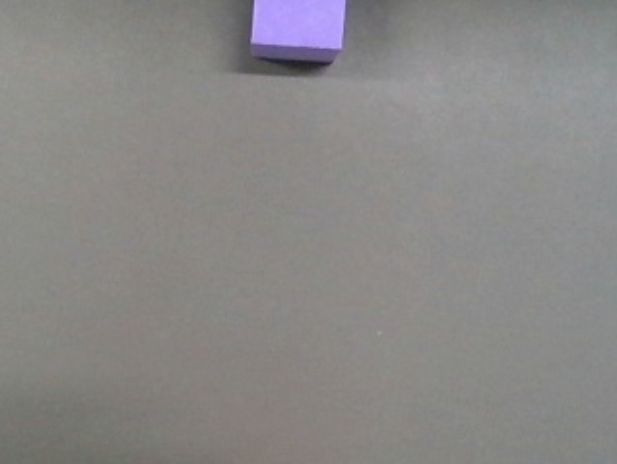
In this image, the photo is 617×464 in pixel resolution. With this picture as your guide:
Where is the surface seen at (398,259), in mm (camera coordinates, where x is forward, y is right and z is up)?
(587, 68, -22)

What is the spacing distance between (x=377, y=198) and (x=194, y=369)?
0.638 feet

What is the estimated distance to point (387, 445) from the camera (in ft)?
1.955

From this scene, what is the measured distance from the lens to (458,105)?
0.581 metres

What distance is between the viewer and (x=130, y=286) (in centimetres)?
57.7

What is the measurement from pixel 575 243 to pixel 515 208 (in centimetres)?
5.4

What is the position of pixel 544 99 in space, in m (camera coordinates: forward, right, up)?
(0.584, 0.174, 0.098)

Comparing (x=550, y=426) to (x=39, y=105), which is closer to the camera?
(x=39, y=105)

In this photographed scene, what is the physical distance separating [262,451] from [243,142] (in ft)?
0.800

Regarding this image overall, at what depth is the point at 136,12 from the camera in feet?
1.850

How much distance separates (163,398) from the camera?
584mm

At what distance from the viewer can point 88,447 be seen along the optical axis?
1.914 feet

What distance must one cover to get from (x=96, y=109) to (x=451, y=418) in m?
0.366

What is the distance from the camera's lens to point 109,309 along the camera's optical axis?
1.894 feet

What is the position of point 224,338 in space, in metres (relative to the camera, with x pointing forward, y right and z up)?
(0.584, -0.067, -0.084)

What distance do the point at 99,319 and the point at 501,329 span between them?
1.028ft

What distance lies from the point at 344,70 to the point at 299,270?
154 millimetres

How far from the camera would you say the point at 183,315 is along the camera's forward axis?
58.1 cm

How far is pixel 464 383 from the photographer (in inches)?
23.46
